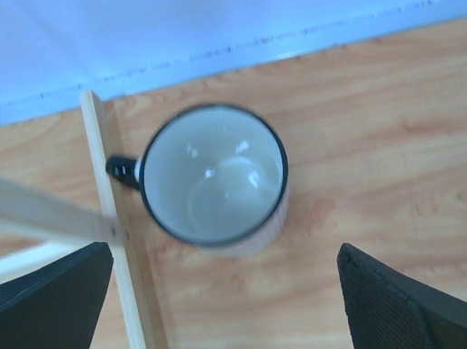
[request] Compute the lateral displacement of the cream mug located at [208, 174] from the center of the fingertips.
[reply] Left: 0.7 inches
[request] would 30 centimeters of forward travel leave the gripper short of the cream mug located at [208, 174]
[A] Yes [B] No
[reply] [B] No
